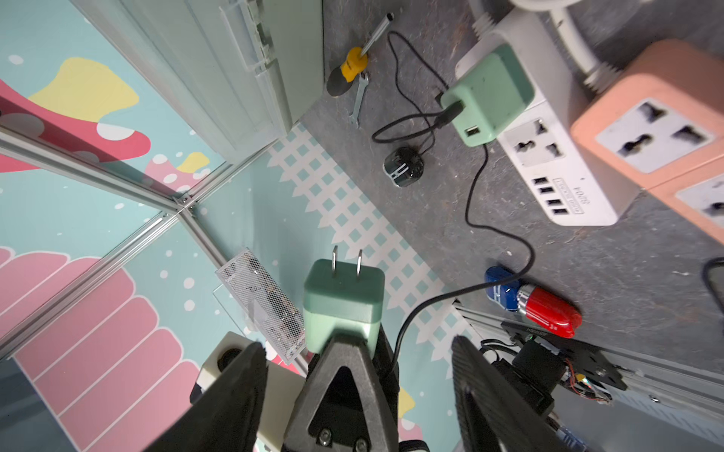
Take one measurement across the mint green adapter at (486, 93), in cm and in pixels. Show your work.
Actual size ≈ 4.1 cm
Edges: (467, 72), (511, 121)
Size in the image = √((511 − 467)² + (121 − 72)²) = 66 px
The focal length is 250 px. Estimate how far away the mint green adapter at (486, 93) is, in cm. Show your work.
Distance from the camera = focal length × actual size / size in the image = 250 × 4.1 / 66 = 15.5 cm
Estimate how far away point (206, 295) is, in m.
0.714
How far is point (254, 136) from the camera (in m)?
0.413
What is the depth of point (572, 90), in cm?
16.9
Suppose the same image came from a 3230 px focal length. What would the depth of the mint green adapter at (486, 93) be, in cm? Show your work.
Distance from the camera = focal length × actual size / size in the image = 3230 × 4.1 / 66 = 200.7 cm
